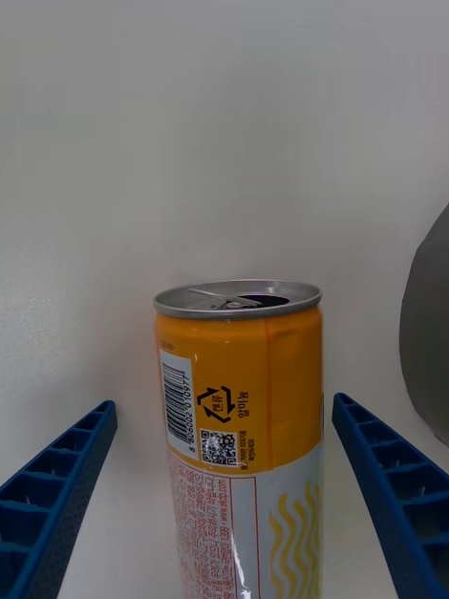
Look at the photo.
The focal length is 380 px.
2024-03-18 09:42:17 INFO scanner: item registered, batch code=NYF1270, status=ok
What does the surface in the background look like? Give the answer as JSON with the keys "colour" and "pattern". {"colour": "light grey", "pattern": "plain"}
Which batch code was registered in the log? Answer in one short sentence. The batch code registered was NYF1270.
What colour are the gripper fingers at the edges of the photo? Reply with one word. Blue
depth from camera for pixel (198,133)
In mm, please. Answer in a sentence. It's roughly 133 millimetres from the lens.
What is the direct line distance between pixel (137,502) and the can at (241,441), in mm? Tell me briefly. Best guess: 80 millimetres.
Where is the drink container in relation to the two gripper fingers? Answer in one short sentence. The can is between the two gripper fingers.
